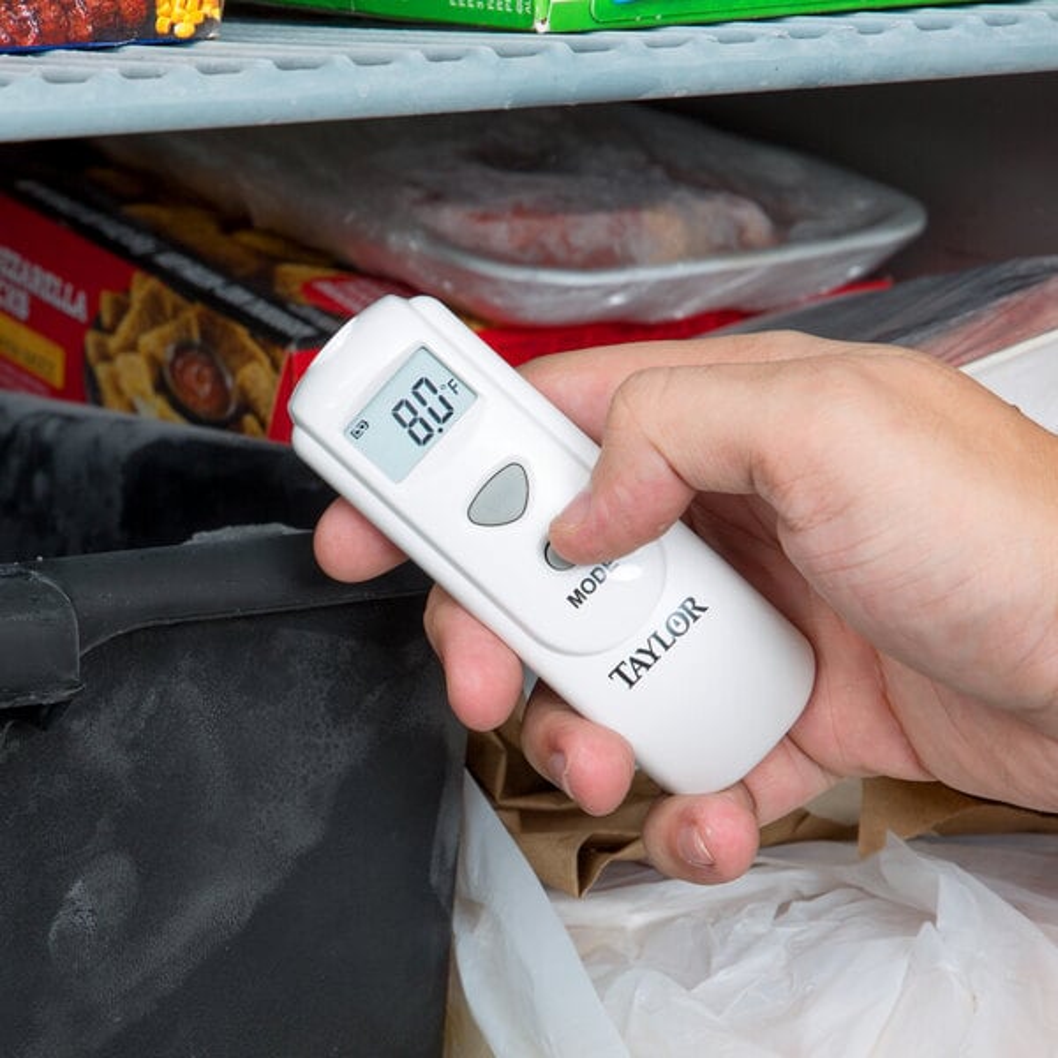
Which is physically bigger? the thermometer lcd display or the white infrared thermometer
The white infrared thermometer.

Compare the depth of the thermometer lcd display and the packaged food item at <552, 210>. Which is farther?
The packaged food item is the farther one.

Find the true width of the white infrared thermometer. In cm, please.
It measures about 3.6 centimetres.

Work out how far the white infrared thermometer is from the camera's viewpoint. In cm, please.
44.2 centimetres, roughly.

